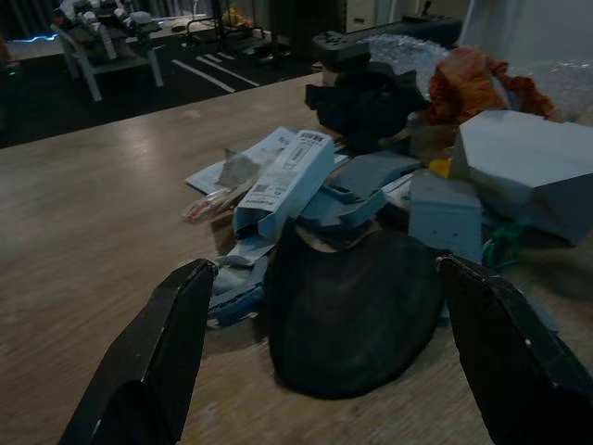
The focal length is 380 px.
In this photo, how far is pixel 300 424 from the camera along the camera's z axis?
0.586 feet

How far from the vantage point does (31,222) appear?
31.9 cm

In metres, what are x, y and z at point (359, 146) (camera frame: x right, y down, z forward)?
(0.056, -0.075, 0.382)

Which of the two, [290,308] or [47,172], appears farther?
[47,172]

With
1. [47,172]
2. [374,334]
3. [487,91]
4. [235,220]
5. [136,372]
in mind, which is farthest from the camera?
[47,172]

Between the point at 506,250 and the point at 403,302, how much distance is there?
97 mm

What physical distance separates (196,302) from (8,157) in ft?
1.514

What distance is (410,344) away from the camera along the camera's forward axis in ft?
0.648

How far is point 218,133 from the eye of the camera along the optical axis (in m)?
0.453

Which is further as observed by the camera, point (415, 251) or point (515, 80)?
point (515, 80)

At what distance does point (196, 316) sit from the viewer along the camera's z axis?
0.091 metres

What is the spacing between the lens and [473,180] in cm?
27.6

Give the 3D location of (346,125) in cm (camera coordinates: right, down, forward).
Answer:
(4.3, -9.8, 39.3)

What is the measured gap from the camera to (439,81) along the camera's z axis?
14.14 inches

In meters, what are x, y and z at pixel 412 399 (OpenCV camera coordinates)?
(0.053, 0.088, 0.184)

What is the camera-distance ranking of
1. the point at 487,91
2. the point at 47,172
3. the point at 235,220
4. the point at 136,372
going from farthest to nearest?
1. the point at 47,172
2. the point at 487,91
3. the point at 235,220
4. the point at 136,372

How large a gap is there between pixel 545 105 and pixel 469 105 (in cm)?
6.0

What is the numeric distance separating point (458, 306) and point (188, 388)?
6.8 centimetres

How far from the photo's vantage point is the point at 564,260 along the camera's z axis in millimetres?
256

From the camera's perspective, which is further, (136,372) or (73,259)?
(73,259)

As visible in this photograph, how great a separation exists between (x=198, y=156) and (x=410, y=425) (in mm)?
328

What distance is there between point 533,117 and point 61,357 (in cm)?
36.6

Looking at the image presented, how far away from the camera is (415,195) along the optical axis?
272mm
